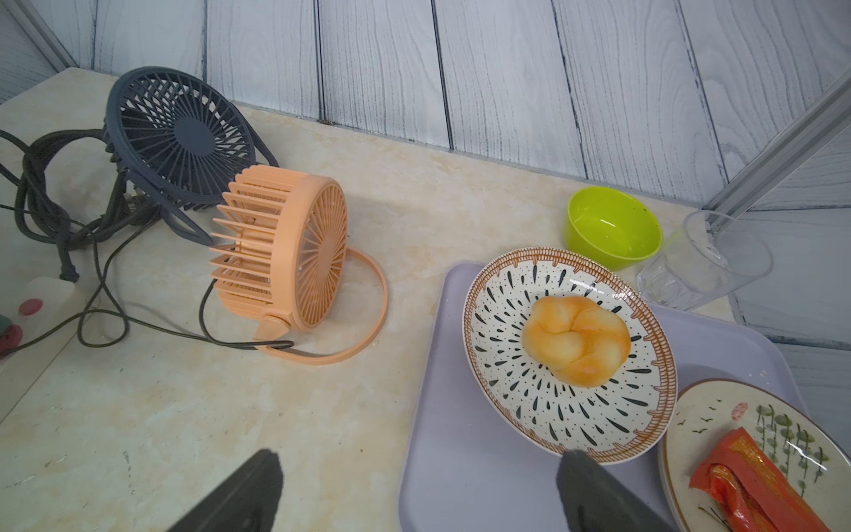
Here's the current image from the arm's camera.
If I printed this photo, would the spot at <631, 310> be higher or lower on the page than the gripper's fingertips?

higher

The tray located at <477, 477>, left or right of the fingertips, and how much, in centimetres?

right: 4.5 centimetres

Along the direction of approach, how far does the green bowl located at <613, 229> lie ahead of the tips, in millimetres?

325 millimetres

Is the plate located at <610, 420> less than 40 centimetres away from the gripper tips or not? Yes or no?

yes

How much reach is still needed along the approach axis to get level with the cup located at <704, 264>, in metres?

0.205 metres

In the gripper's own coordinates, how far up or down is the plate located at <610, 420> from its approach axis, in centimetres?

down: 13.2 centimetres

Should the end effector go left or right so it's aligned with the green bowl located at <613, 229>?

right

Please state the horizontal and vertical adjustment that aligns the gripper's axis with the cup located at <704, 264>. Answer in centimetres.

right: 27.2 centimetres, down: 2.5 centimetres

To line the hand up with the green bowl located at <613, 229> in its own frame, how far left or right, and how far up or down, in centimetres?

right: 25.2 centimetres, down: 2.9 centimetres

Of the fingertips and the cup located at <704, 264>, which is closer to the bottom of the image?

the fingertips

